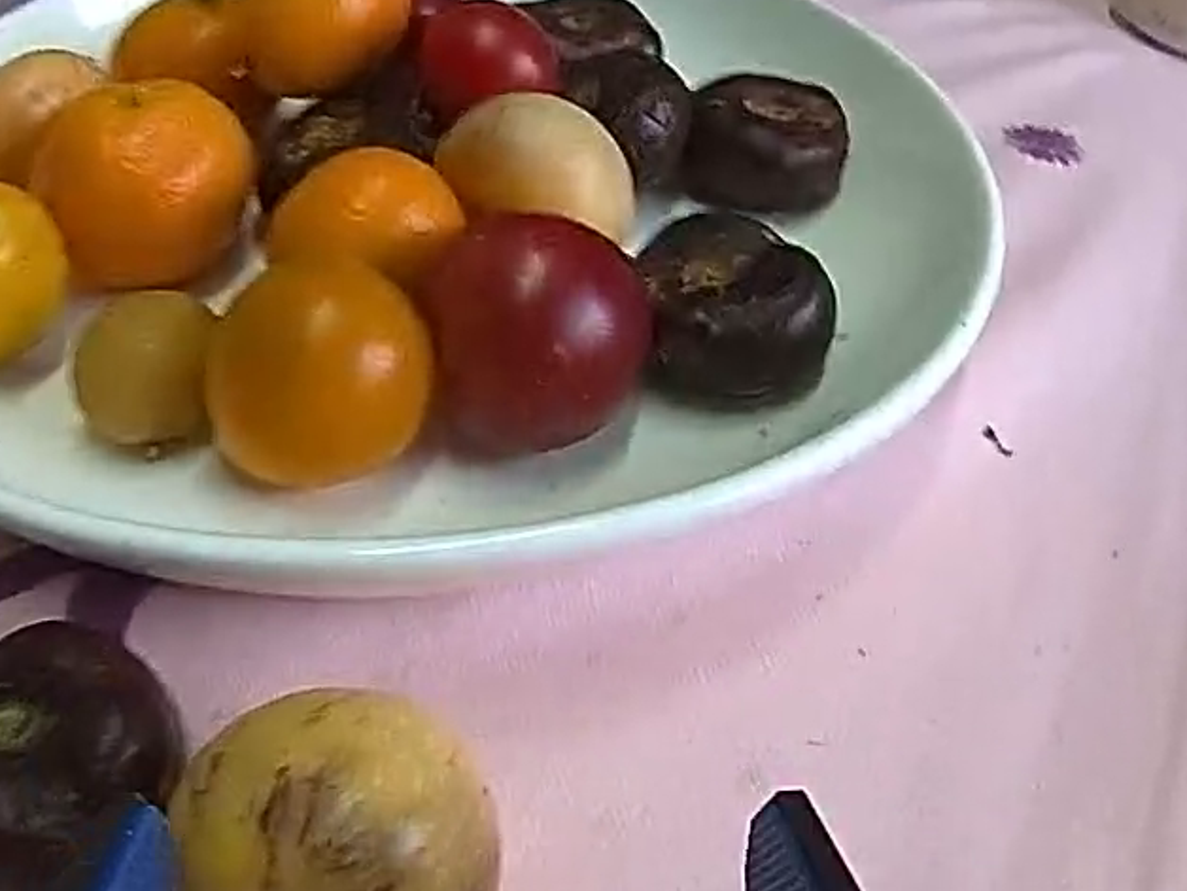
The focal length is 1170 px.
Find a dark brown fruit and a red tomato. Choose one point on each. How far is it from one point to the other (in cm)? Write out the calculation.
Dark brown fruit: pixel (766, 139), depth ≈ 24.1 cm
Red tomato: pixel (535, 311), depth ≈ 18.0 cm
Gap in the image plane ≈ 7.5 cm
Depth gap = 24.1 - 18.0 = 6.1 cm
Distance = √(gap in the image plane² + depth gap²) = √(7.5² + 6.1²) = 9.7 cm
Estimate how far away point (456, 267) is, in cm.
18.5
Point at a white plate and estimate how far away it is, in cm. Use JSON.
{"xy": [913, 233], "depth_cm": 22.4}
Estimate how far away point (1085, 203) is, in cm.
27.7
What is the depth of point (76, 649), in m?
0.158
